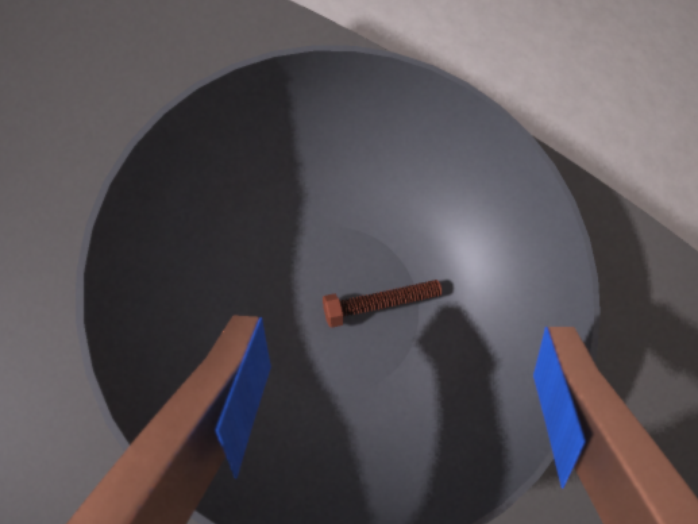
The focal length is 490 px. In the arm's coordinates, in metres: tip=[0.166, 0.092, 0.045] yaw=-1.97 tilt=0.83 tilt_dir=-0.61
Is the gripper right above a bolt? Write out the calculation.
Bolt: at (377, 300)
Where the gripper would land if lowered straight down: (363, 363)
Gap right in the picture ≈ 0.003 m
Gap up in the picture ≈ 0.026 m
Picture right, in the arm's axes = (cos(yaw), sin(yaw)) = (cos(-1.97), sin(-1.97)) = (-0.389, -0.921)
Picture up, in the arm's axes = (-sin(yaw), cos(yaw)) = (0.921, -0.389)
Move = gap right · picture right + gap up · picture up = 0.003 · (-0.389, -0.921) + 0.026 · (0.921, -0.389) = (0.023, -0.013) m
Target = tip + move = (0.166, 0.092) + (0.023, -0.013) = (0.189, 0.079) m
Length of the move = √(0.023² + (-0.013)²) = 0.026 m
Lined up (within 0.02 m)? 0.026 ≥ 0.02, so no
